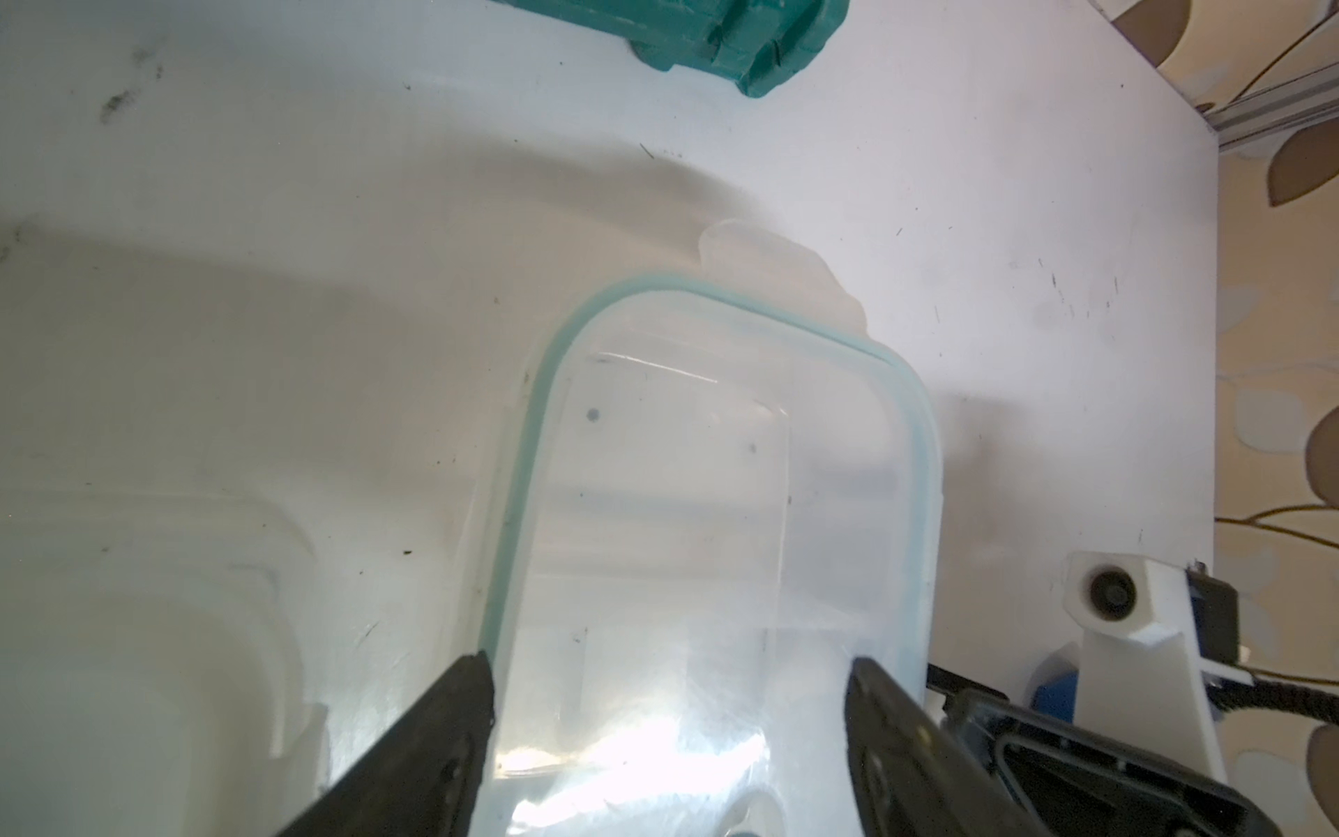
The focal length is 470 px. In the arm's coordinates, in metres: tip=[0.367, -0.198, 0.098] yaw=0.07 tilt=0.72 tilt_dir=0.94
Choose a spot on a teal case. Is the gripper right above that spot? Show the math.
Teal case: pixel (689, 36)
Spot straight below the gripper: (554, 582)
Error right in the picture ~ 0.035 m
Error up in the picture ~ 0.178 m
Picture right, in the arm's axes = (cos(yaw), sin(yaw)) = (cos(0.07), sin(0.07)) = (0.998, 0.070)
Picture up, in the arm's axes = (-sin(yaw), cos(yaw)) = (-0.070, 0.998)
Move = error right * picture right + error up * picture up = 0.035 * (0.998, 0.070) + 0.178 * (-0.070, 0.998) = (0.022, 0.180) m
Goal = tip + move = (0.367, -0.198) + (0.022, 0.180) = (0.389, -0.018) m
Length of the move = sqrt(0.022**2 + 0.180**2) = 0.181 m
Lined up (within 0.02 m)? 0.181 >= 0.02, so no
